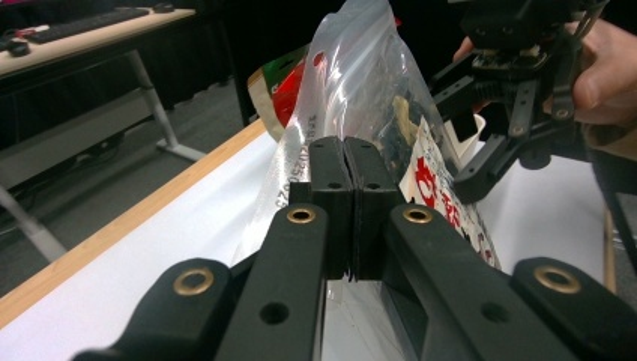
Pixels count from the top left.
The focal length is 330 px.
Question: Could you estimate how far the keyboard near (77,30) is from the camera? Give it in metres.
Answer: It's 1.183 m away.

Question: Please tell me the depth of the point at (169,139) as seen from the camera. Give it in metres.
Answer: Around 1.883 m.

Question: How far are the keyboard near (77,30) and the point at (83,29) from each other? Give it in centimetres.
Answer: About 2.1 cm.

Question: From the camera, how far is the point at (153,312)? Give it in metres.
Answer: Approximately 0.053 m.

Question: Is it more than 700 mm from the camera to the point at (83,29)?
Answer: yep

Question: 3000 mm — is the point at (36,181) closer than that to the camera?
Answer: yep

